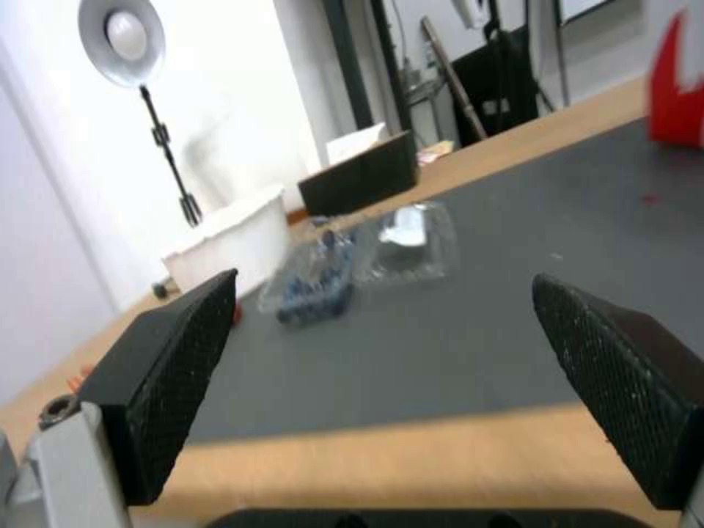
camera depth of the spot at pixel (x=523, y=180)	46 cm.
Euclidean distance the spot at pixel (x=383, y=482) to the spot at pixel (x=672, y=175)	33 cm.
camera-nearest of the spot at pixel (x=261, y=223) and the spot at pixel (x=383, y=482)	The spot at pixel (x=383, y=482).
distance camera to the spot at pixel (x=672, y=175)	32 cm.
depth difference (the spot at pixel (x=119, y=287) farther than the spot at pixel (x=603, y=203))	90 cm.
